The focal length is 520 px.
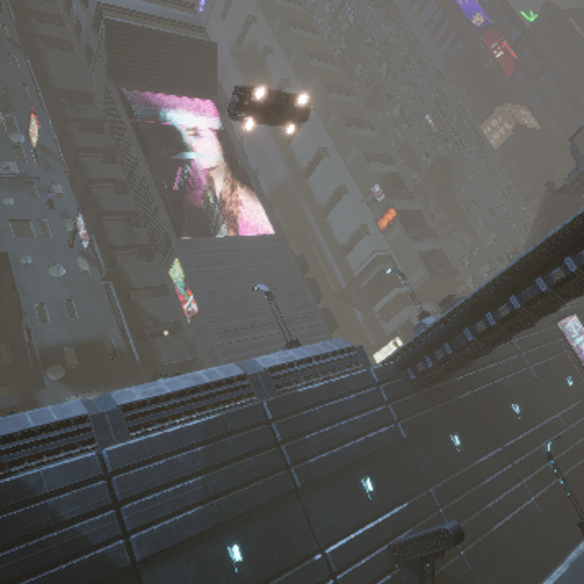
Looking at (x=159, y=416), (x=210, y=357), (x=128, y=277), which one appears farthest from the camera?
(x=128, y=277)

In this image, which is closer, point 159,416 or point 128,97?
point 159,416

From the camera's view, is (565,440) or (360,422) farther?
(565,440)

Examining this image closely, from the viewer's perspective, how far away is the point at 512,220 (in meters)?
70.1

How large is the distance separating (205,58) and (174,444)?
1497 inches

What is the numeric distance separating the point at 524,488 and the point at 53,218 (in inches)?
1276

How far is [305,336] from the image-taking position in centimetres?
3818

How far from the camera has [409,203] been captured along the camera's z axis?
65.1m

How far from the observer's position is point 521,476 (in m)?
25.0

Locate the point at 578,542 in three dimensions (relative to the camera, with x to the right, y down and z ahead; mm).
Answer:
(14603, 12781, 24579)

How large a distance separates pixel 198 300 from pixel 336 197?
34.4 m

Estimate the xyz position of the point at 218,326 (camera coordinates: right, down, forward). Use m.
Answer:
(-4.63, 2.33, 35.31)

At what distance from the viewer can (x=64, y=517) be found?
1587cm

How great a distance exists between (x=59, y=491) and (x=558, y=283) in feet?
58.6

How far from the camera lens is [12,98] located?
1565 inches

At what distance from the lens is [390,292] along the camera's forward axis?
60370 mm

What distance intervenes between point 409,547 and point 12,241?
28670mm

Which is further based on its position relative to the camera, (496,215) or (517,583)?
(496,215)

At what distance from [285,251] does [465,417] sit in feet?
69.0

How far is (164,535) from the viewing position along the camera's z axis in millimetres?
16673

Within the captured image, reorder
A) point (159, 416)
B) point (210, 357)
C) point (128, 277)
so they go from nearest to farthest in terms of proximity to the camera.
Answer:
point (159, 416)
point (210, 357)
point (128, 277)

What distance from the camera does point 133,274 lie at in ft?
125

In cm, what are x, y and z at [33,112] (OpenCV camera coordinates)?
(-1621, -1142, 3641)
